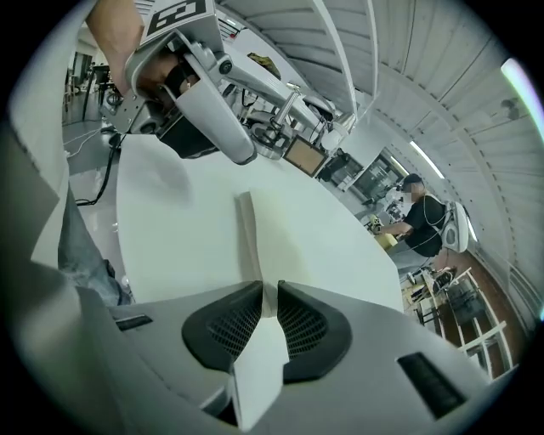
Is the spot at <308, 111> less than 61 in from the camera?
Yep.
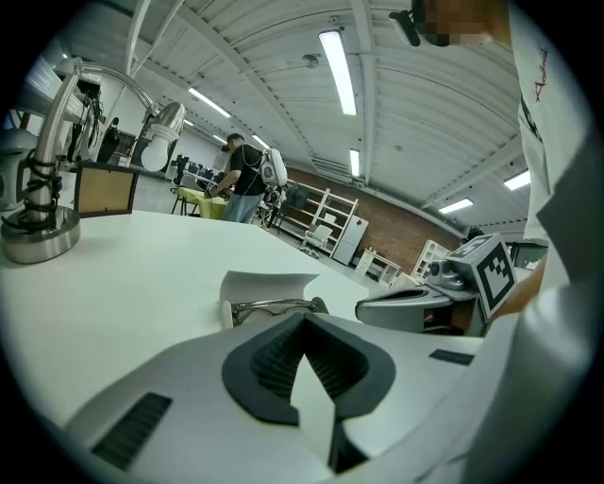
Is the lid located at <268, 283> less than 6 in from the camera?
Nope.
